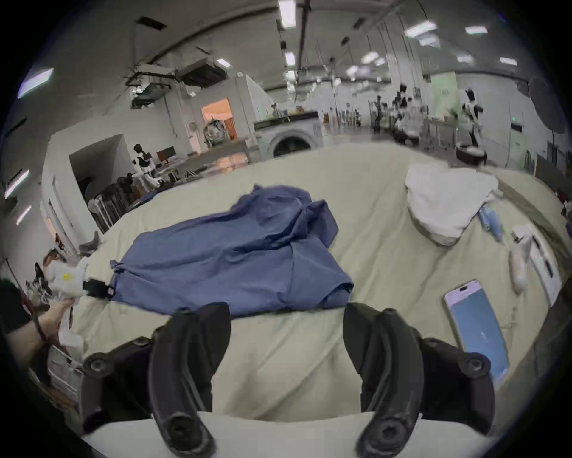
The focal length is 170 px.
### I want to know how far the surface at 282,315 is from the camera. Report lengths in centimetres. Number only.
19.6

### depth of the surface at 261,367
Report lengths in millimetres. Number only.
146

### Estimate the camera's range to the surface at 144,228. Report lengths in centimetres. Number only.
55.7

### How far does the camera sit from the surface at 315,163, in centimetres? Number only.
66.8

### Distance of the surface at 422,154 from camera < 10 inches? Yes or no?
no

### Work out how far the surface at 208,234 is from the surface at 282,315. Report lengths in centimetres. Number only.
28.6

